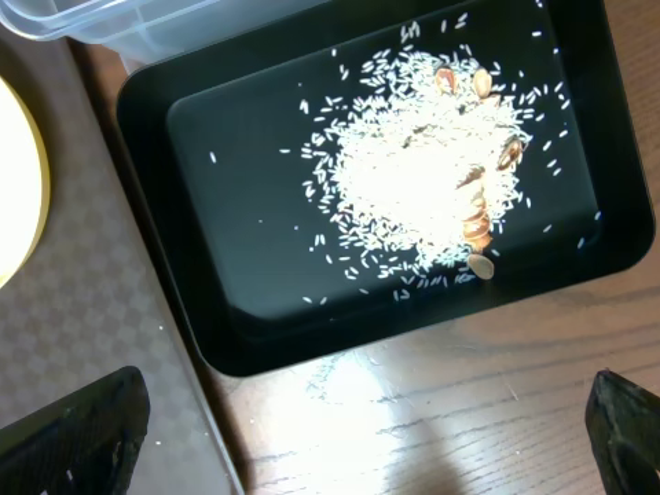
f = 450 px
Operator: What lateral offset separates the black tray at (233, 222) from the gripper's fingertips?
Robot: 86 mm to the left
Operator: Would the black tray at (233, 222) remain out ahead of the end effector after it moves 500 mm forward?
Robot: No
